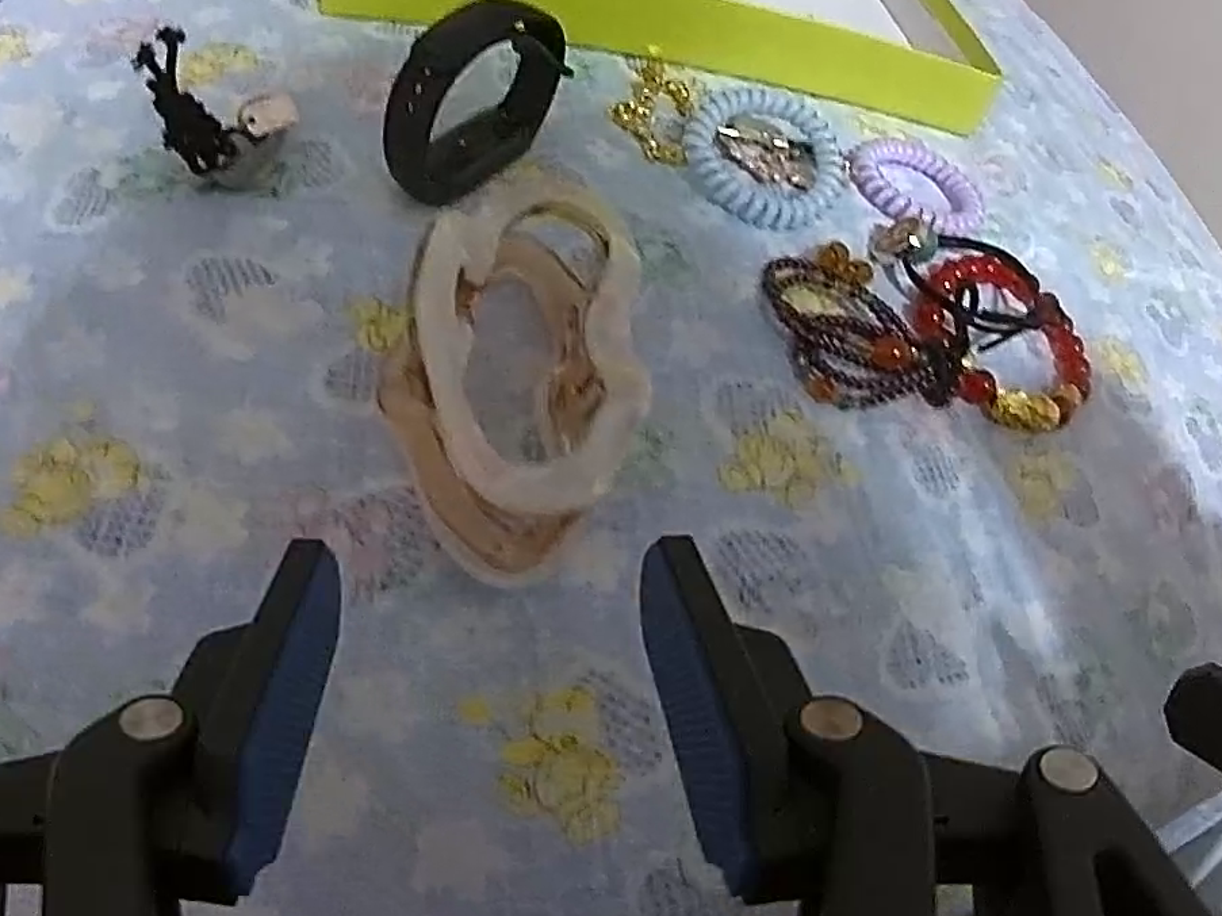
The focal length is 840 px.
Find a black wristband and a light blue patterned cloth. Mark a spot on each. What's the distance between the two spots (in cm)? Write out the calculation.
Black wristband: at (441, 167), depth ≈ 22.4 cm
Light blue patterned cloth: at (35, 441), depth ≈ 16.2 cm
Gap across the image ≈ 11.1 cm
Depth gap = 22.4 - 16.2 = 6.2 cm
Total distance = √(gap across the image² + depth gap²) = √(11.1² + 6.2²) = 12.7 cm
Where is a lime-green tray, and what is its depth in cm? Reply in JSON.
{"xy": [945, 81], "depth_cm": 29.0}
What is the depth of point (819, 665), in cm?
15.6
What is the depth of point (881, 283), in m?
0.237
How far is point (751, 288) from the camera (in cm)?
22.5
